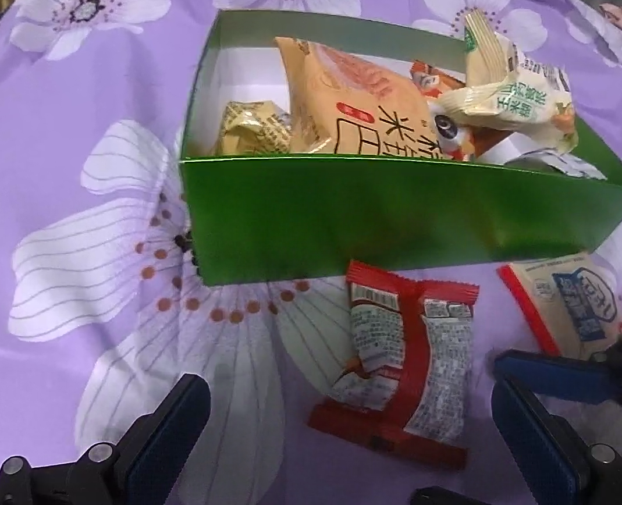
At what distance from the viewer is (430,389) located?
11.9cm

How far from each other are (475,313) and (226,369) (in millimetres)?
120

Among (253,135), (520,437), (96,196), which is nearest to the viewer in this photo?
(520,437)

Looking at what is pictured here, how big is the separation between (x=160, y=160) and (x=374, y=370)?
0.166 meters

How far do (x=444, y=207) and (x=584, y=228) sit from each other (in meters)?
0.119

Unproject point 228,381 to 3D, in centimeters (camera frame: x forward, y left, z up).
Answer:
(12.9, 3.2, -4.9)

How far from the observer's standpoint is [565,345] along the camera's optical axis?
0.145 metres

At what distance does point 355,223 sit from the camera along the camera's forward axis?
5.47 inches

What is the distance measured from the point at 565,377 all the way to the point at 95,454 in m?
0.163

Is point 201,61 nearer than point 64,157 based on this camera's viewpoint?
Yes

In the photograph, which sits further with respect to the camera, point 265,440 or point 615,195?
point 615,195

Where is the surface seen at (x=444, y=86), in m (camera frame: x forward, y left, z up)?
(0.177, -0.072, 0.095)

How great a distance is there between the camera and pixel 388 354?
122mm

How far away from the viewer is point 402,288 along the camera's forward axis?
6.23 inches

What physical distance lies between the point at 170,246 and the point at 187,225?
0.056 ft

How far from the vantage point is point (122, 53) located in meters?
0.278

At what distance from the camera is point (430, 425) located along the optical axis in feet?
0.383

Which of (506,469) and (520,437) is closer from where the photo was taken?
(520,437)

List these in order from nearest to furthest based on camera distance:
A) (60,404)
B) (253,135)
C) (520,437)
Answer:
(520,437), (60,404), (253,135)

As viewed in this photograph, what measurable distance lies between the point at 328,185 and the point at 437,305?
0.251 ft

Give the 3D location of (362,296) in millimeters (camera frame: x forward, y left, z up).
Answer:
(147, -21, -18)

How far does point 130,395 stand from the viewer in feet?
0.383

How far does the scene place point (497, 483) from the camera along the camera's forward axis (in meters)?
0.108
